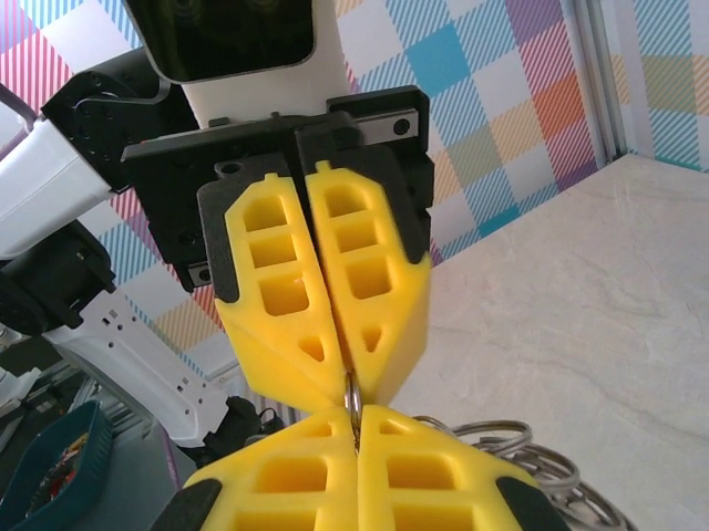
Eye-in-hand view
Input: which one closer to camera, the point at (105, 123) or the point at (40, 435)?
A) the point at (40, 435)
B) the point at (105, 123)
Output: B
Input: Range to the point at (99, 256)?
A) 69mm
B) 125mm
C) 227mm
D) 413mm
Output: D
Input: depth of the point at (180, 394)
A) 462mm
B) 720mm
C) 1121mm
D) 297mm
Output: A
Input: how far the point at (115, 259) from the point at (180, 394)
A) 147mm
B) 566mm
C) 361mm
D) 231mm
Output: C
